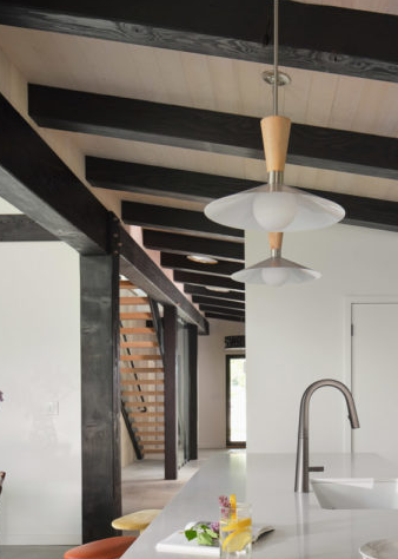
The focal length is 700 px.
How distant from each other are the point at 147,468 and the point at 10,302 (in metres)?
5.11

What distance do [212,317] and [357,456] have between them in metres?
9.54

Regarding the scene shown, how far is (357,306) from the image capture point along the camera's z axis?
553cm

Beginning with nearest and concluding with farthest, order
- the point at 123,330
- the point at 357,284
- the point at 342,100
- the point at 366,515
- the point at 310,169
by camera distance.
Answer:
the point at 366,515, the point at 342,100, the point at 310,169, the point at 357,284, the point at 123,330

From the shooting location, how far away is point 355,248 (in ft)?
18.3

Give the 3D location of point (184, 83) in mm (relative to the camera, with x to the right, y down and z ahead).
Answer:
(-67, -936, 3386)

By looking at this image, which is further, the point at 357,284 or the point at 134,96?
the point at 357,284

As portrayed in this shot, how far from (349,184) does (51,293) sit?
2.48 m

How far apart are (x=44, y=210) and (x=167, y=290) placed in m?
3.97

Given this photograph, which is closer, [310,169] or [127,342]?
[310,169]

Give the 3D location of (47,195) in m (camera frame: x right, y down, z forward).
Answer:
(-0.80, -0.45, 3.85)

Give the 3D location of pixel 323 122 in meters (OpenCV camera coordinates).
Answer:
(0.64, -0.81, 3.60)

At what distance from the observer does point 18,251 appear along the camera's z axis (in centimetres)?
574

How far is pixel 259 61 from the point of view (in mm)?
2533

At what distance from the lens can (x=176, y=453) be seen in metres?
8.86

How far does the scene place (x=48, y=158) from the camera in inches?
155

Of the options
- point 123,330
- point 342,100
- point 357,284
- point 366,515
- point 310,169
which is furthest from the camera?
point 123,330

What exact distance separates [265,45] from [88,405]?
3.55 metres

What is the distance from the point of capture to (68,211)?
4240 mm

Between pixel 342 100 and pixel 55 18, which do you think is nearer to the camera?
pixel 55 18

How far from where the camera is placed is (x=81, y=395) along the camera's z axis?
5.44 metres

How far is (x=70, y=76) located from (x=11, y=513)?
3.54 m

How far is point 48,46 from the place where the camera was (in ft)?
10.6
